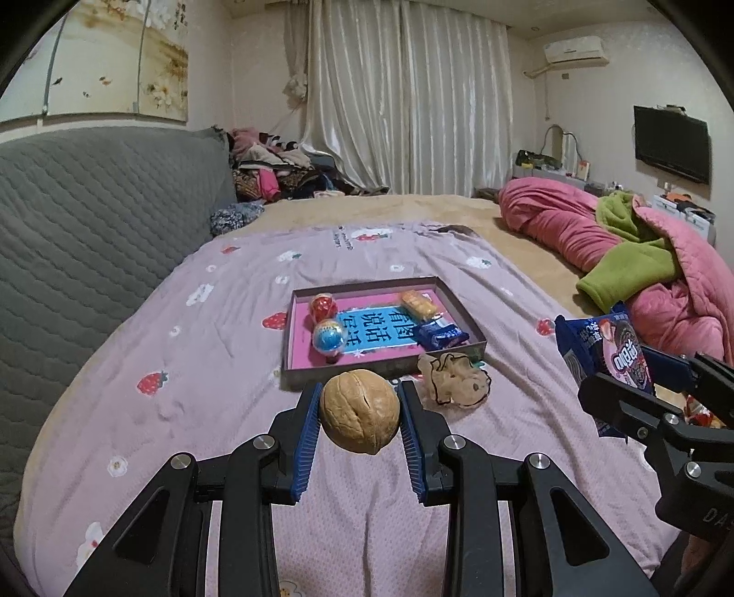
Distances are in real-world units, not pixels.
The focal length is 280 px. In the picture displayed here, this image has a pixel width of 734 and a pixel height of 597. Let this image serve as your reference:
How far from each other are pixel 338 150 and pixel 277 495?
107.99 inches

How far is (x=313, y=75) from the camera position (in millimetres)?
1891

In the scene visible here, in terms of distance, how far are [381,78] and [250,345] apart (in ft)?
9.07

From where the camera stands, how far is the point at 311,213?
4.260 feet

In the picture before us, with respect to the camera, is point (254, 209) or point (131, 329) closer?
point (131, 329)

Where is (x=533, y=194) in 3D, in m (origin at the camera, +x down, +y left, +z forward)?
(-0.438, -0.630, 0.836)

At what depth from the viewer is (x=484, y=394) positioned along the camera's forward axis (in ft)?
1.05

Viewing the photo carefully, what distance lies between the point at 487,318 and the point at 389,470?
13.46 inches

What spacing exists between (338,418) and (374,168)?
109.49 inches

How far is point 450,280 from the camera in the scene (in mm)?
614

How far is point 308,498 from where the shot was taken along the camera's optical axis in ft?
0.78

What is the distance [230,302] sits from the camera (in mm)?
568

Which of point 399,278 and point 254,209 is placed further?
point 254,209

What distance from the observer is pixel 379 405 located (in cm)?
10.0

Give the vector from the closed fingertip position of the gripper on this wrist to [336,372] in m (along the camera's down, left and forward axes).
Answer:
(0.044, 0.035, 0.250)

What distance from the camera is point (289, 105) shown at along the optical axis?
2.10m

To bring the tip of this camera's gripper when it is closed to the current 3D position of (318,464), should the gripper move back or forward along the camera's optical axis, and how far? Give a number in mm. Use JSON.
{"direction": "forward", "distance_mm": 144}

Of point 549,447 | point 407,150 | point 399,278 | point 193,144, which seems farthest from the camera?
point 407,150

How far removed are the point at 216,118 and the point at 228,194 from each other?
101.3cm

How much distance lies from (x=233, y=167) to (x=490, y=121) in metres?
2.61

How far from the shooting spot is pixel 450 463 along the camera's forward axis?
0.07 metres

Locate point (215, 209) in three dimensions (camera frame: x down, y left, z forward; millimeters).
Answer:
(-527, 737, 1219)

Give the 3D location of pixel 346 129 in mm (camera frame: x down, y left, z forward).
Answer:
(-1709, 144, 2220)

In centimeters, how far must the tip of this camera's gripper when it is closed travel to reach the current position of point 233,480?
7.8

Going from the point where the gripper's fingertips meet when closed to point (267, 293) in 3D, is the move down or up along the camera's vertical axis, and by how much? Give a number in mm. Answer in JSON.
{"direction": "up", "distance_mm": 81}

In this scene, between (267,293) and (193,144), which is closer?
(267,293)

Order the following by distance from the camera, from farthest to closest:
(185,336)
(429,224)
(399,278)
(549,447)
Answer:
(429,224), (399,278), (185,336), (549,447)
